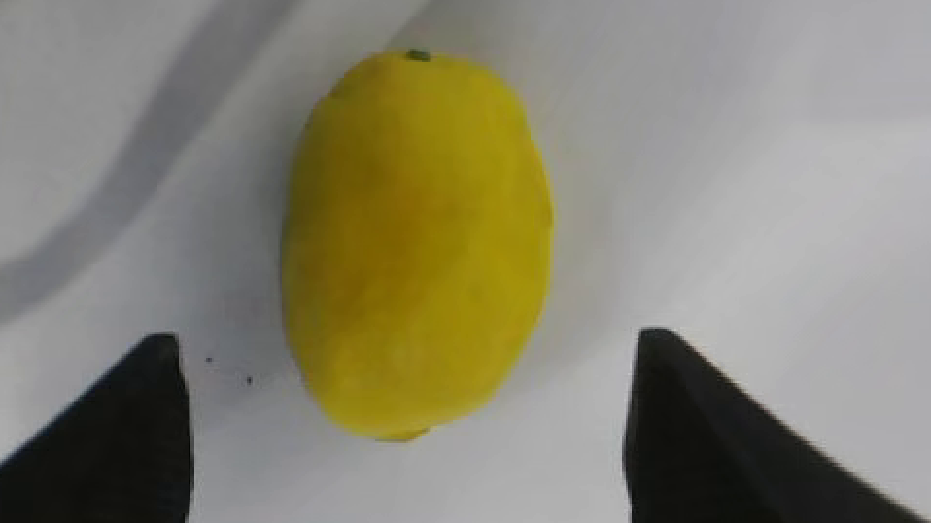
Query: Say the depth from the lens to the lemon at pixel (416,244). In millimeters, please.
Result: 162 mm
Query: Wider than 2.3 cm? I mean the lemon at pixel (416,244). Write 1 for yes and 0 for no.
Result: 1
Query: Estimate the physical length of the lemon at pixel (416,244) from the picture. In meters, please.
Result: 0.074 m
